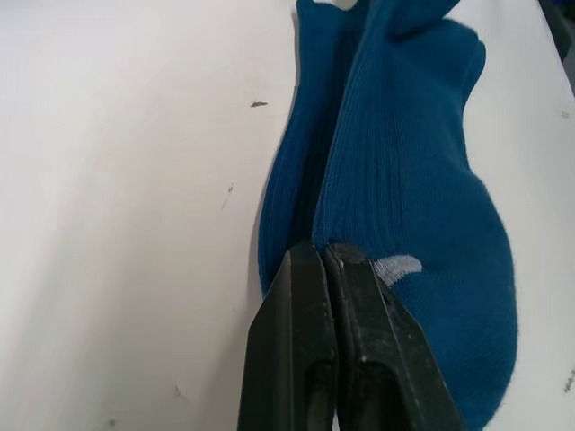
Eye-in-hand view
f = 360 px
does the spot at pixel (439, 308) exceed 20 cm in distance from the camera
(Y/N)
N
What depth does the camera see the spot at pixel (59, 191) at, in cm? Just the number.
12.3
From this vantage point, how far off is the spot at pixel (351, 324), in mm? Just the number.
62
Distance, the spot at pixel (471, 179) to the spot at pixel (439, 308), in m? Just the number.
0.054
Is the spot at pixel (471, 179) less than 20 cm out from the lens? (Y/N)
Y
